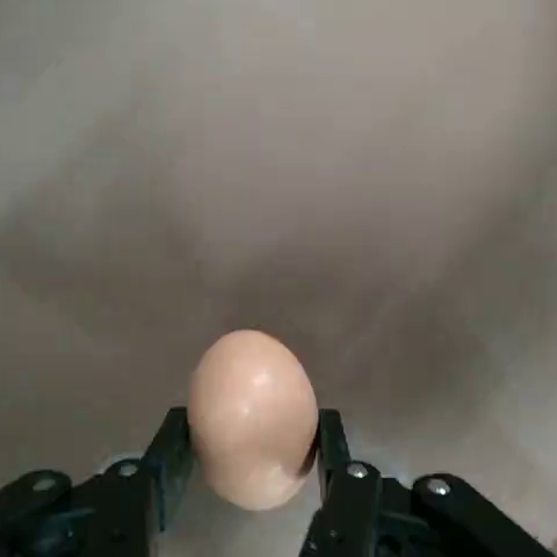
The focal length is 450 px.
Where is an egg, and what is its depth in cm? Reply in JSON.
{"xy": [251, 397], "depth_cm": 13.7}
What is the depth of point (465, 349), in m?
0.24
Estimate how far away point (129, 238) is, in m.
0.17
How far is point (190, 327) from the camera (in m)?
0.19
